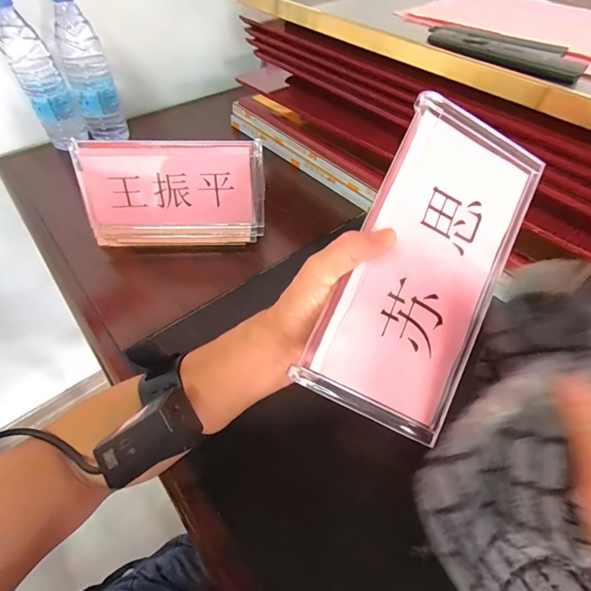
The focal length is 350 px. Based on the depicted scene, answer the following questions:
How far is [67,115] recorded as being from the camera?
0.651 meters

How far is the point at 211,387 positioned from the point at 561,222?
1.182 ft

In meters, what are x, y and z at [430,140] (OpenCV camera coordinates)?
(0.091, -0.104, 0.234)

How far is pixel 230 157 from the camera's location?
0.400m

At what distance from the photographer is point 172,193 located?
42.0 centimetres

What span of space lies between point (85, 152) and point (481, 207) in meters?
0.421

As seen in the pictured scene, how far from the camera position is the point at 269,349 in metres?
0.239

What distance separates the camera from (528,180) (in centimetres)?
25.0

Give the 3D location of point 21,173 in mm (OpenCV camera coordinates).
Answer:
(-495, -220, 614)

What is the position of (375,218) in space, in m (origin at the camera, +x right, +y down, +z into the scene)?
(0.052, -0.050, 0.226)

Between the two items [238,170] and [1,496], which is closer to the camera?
[1,496]

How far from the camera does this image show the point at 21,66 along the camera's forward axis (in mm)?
562

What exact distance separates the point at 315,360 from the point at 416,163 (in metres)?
0.145

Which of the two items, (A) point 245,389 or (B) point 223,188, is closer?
(A) point 245,389

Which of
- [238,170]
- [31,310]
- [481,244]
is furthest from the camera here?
[31,310]

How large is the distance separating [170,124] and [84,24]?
0.722 feet

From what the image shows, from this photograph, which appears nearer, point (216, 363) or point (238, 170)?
point (216, 363)

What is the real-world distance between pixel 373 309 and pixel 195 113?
2.487 feet

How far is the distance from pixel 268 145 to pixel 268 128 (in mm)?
29

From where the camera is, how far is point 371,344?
222 millimetres

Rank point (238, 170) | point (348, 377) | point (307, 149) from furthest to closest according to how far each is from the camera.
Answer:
point (307, 149)
point (238, 170)
point (348, 377)

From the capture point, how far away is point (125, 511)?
90.2cm

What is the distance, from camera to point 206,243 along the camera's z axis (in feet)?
1.503
